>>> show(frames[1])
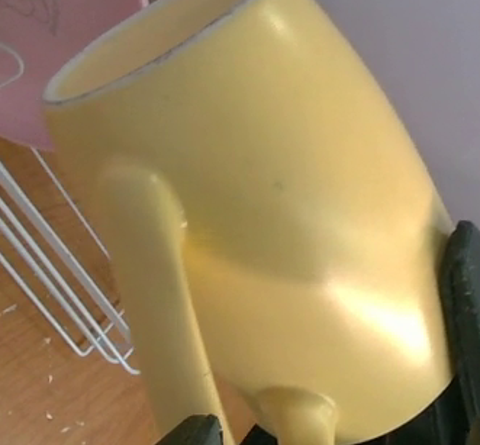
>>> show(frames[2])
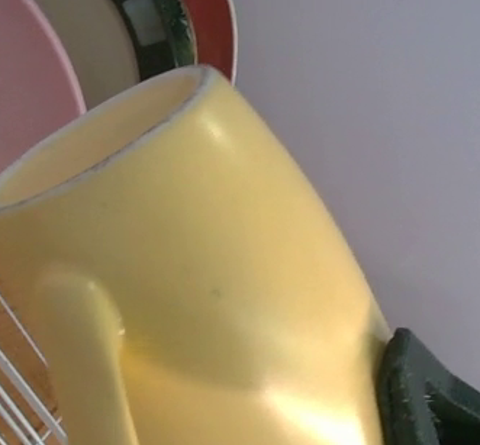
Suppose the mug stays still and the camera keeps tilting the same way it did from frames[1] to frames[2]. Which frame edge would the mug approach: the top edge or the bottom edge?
The bottom edge.
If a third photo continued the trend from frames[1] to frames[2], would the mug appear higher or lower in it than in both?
Lower.
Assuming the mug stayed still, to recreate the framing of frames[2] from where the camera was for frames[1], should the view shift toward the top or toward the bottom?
Toward the top.
